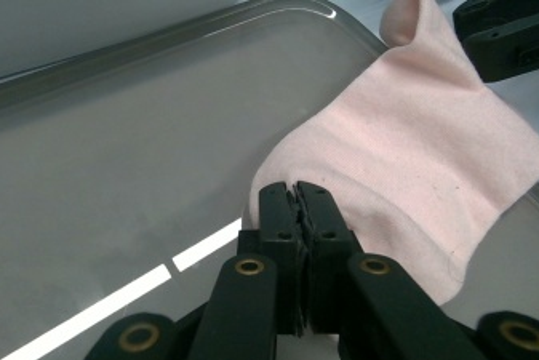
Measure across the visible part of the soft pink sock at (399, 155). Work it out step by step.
True size ≈ 7.4 cm
Edge pixels: (331, 104), (491, 224)
Size in the image = √((491 − 331)² + (224 − 104)²) = 200 px
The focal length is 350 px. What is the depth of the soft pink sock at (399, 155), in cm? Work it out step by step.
Distance = focal length × true size ÷ size in the image = 350 × 7.4 ÷ 200 = 12.9 cm
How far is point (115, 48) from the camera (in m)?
0.15
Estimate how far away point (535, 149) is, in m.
0.13
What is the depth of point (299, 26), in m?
0.18
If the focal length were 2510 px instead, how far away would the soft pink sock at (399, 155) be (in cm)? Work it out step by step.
Distance = focal length × true size ÷ size in the image = 2510 × 7.4 ÷ 200 = 92.9 cm
